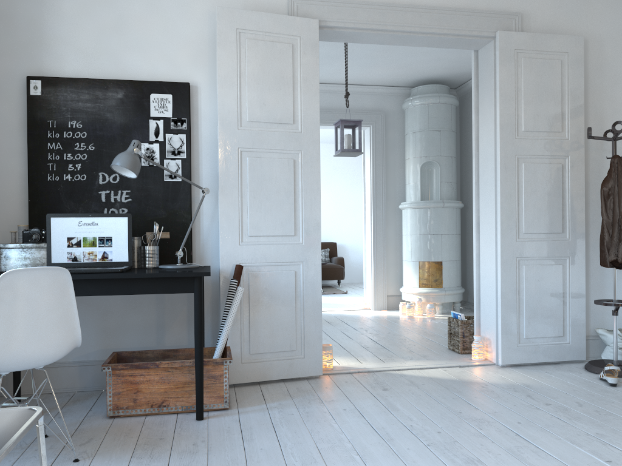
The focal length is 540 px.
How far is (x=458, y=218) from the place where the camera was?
645cm

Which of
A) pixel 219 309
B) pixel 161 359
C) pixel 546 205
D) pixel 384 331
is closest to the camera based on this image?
pixel 161 359

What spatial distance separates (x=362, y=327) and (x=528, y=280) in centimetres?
204

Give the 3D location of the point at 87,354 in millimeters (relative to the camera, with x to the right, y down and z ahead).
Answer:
(-1381, 689, 3332)

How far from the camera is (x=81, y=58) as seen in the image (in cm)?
331

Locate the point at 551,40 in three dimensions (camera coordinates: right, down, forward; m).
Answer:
(1.70, -1.43, 3.81)

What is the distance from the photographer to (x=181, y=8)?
3.42m

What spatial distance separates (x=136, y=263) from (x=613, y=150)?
3180 millimetres

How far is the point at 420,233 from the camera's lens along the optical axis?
637cm

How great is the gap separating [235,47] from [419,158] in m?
3.56

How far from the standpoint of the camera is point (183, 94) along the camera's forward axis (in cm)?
337

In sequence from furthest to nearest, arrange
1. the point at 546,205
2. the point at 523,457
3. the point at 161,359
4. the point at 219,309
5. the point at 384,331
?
1. the point at 384,331
2. the point at 546,205
3. the point at 219,309
4. the point at 161,359
5. the point at 523,457

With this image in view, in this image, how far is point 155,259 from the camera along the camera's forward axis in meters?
3.11

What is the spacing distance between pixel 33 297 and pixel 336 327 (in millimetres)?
3764

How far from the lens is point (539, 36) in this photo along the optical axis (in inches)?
149

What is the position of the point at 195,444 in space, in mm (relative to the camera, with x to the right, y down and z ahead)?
(-520, 907, 2421)

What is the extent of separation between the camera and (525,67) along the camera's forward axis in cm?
377

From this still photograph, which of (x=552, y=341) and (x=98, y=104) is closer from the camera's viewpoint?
(x=98, y=104)

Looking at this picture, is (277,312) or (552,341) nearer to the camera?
(277,312)

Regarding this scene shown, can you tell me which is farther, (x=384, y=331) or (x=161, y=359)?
(x=384, y=331)

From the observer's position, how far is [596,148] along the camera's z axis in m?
3.98

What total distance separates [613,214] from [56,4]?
12.4 ft

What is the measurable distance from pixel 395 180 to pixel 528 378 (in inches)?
150
